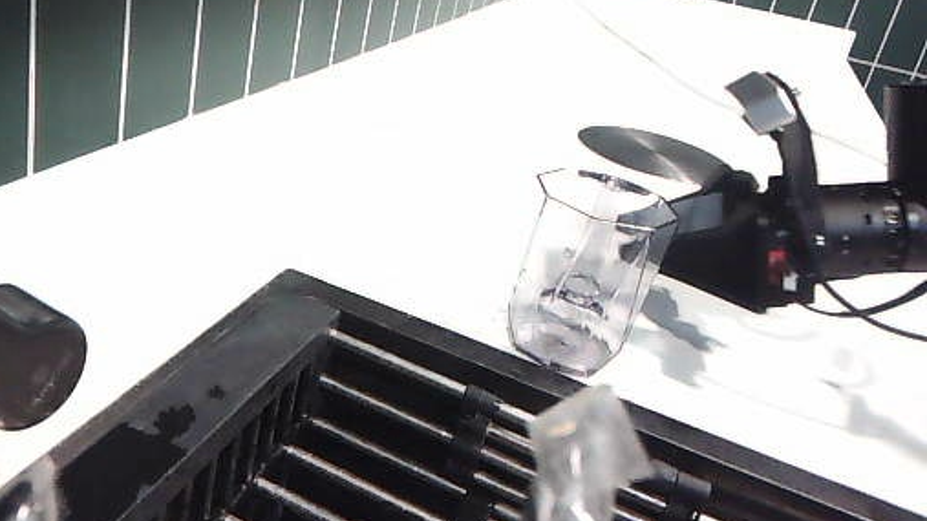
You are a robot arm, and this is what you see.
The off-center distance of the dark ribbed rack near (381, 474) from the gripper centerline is 2.0 cm right.
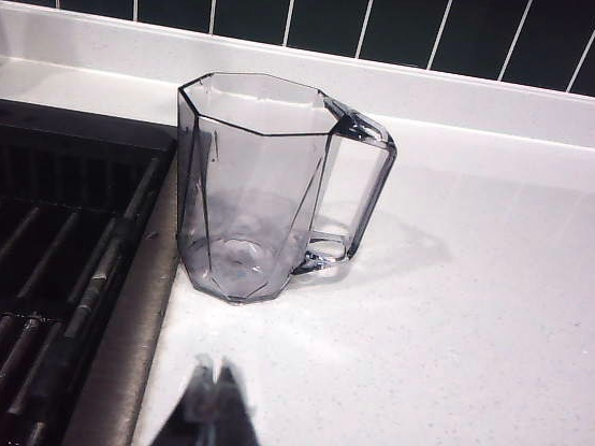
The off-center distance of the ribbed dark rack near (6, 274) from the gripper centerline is 17.0 cm left.
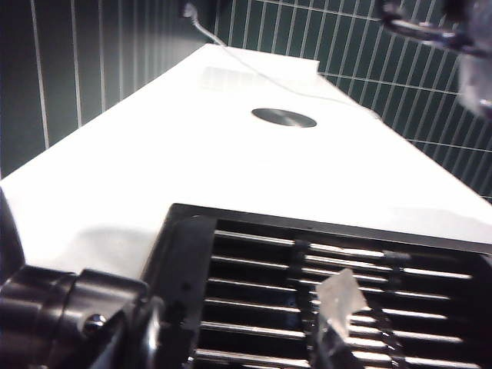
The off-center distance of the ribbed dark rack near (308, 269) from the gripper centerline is 6.9 cm right.
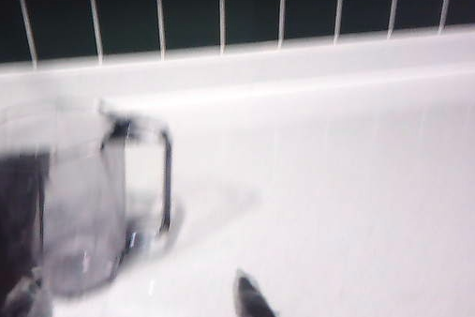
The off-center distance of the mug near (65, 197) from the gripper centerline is 5.7 cm left.
